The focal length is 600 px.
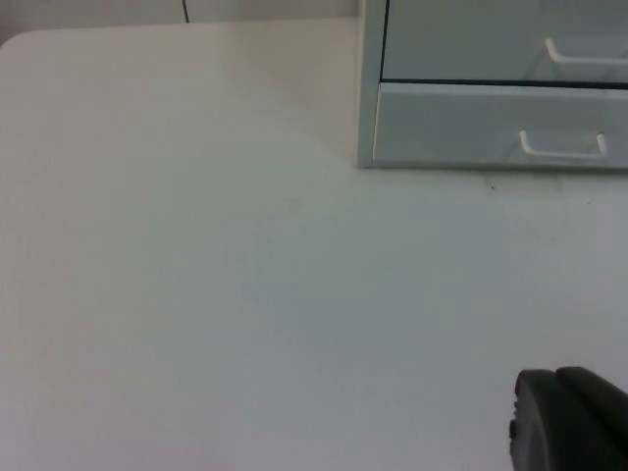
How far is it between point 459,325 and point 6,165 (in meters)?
0.44

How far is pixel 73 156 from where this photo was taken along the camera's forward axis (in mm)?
587

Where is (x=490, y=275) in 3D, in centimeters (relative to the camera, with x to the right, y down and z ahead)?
(13.9, 2.3, 48.9)

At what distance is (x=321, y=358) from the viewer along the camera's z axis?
0.44 meters

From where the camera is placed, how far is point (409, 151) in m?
0.55

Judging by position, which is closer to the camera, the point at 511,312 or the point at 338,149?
the point at 511,312

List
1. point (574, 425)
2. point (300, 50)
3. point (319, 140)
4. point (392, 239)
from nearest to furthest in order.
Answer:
point (574, 425) → point (392, 239) → point (319, 140) → point (300, 50)

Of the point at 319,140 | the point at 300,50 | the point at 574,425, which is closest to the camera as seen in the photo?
the point at 574,425

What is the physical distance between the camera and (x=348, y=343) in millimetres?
449

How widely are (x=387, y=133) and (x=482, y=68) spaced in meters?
0.10

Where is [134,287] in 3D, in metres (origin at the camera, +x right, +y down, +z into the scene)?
(-0.147, 0.033, 0.484)

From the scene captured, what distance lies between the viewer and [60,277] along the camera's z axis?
0.49 meters

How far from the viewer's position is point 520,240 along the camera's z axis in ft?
1.68

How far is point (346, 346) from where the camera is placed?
448 mm

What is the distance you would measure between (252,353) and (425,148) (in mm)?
247

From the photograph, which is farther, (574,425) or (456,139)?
(456,139)

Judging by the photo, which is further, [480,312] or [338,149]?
[338,149]

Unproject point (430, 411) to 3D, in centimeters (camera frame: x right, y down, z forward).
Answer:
(7.7, 11.3, 41.5)

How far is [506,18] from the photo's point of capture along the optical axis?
458 mm

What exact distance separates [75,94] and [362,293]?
399mm

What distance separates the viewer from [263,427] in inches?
16.06

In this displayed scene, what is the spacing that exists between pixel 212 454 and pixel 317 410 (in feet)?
0.25

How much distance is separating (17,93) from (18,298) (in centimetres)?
28.7
